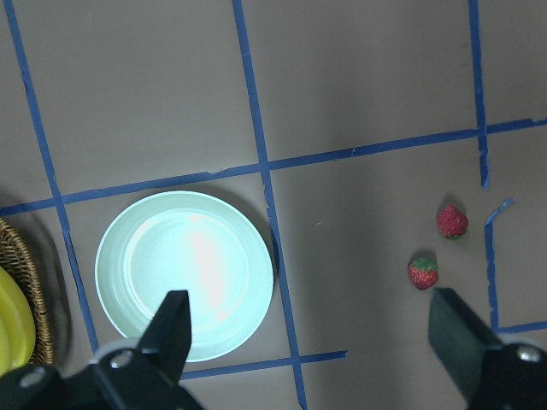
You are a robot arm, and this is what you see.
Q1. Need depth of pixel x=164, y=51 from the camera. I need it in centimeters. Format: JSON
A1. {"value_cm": 42.1}

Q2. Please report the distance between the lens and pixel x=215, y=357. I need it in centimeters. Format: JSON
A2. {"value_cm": 45.7}

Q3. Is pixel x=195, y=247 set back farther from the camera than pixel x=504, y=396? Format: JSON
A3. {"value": true}

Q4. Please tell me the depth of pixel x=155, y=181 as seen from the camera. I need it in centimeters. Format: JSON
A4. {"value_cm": 44.7}

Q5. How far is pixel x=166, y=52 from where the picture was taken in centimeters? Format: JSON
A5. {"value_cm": 42.1}

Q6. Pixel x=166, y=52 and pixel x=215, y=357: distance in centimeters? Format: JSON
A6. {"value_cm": 34.0}

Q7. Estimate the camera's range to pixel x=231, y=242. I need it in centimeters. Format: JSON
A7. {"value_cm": 45.0}

